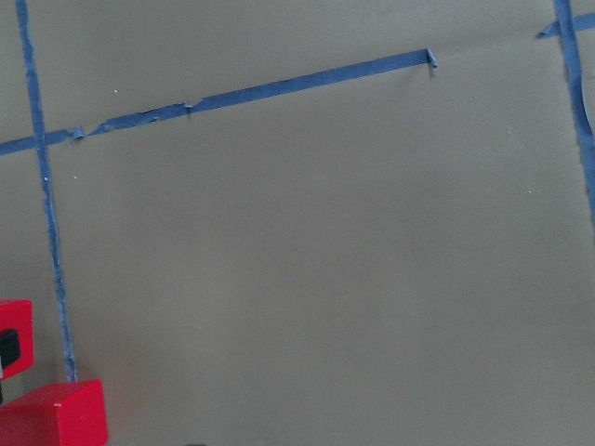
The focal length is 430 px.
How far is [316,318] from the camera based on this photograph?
0.311 m

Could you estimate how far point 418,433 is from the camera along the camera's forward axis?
0.982 feet

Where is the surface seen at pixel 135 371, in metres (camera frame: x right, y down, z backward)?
(-0.126, 0.115, -0.331)

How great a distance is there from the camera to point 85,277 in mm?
338

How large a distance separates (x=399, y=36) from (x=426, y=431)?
278 mm

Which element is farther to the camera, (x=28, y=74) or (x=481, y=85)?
(x=28, y=74)

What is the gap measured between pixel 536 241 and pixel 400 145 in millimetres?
112

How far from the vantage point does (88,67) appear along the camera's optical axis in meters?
0.341

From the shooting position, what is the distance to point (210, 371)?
0.322 metres

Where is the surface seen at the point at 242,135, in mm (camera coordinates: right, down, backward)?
(-42, -65, -321)

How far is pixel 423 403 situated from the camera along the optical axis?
29.9 centimetres

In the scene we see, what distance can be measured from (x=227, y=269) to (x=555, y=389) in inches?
9.46

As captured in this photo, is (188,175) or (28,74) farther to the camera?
(28,74)

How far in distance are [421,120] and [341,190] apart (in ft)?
0.243

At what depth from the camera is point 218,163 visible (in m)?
0.324

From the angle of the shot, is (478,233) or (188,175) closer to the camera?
(478,233)

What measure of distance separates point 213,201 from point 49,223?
0.137m

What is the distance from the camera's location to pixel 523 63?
29.2 centimetres

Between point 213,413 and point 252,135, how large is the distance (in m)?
0.210

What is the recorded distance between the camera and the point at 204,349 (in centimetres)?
32.3

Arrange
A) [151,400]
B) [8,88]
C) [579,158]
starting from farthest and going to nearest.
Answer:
[8,88]
[151,400]
[579,158]

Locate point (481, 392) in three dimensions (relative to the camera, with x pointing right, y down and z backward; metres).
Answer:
(0.125, 0.117, -0.294)

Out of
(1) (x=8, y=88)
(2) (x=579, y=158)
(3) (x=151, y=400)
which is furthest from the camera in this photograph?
(1) (x=8, y=88)
